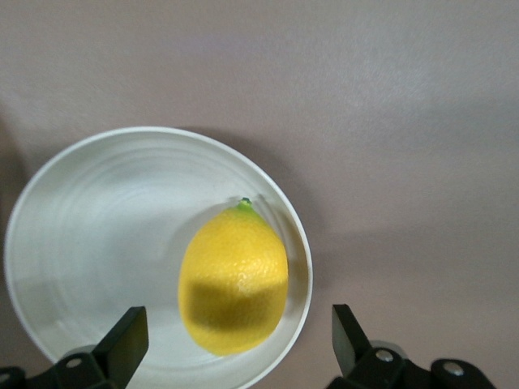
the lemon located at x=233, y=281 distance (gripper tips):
15 millimeters.
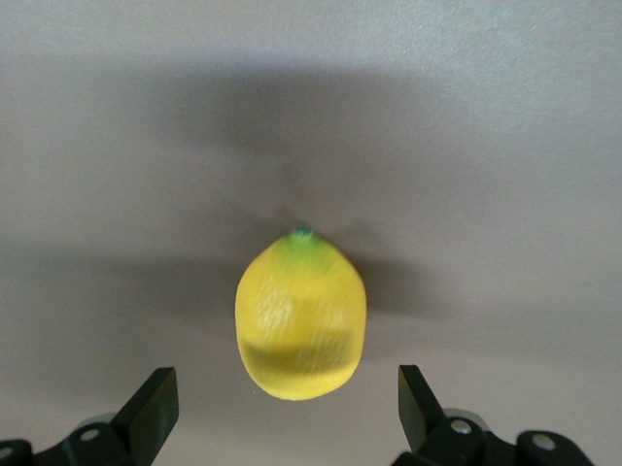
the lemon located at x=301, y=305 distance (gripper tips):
35 millimeters.
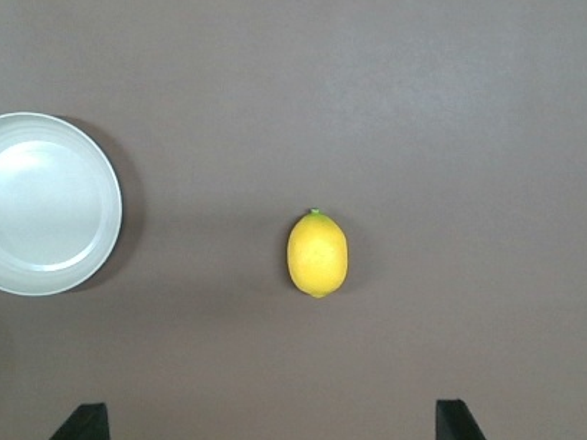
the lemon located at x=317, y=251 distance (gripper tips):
392 millimeters.
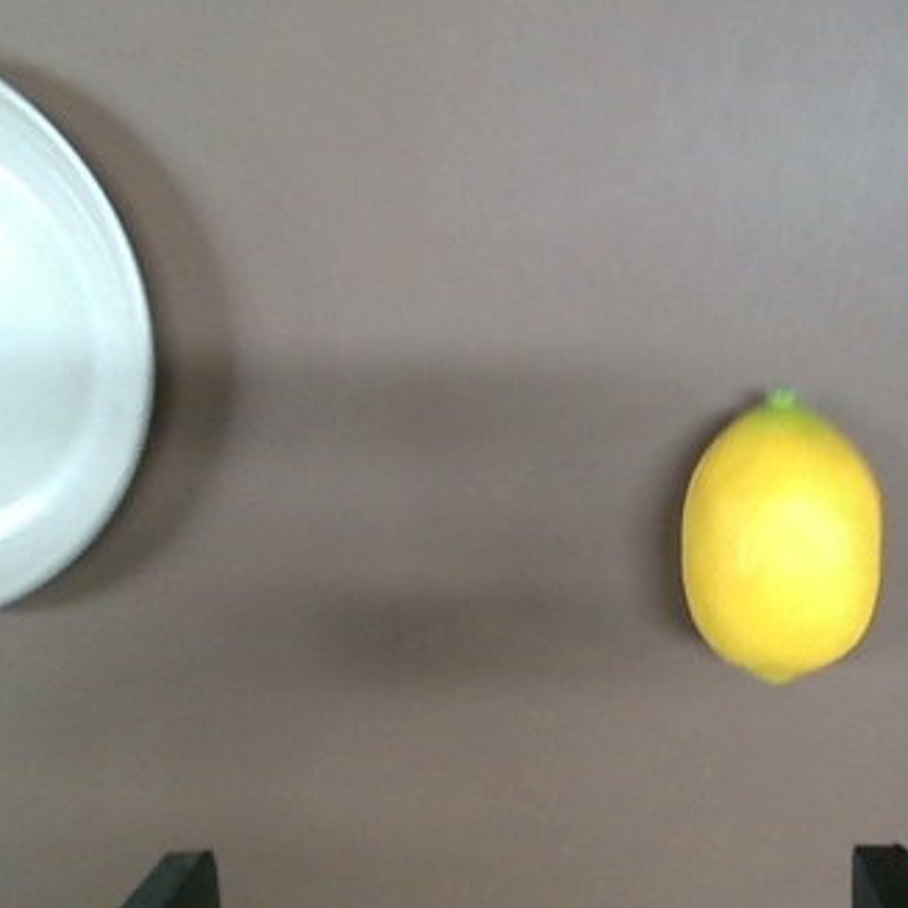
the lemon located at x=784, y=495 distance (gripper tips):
168 millimeters.
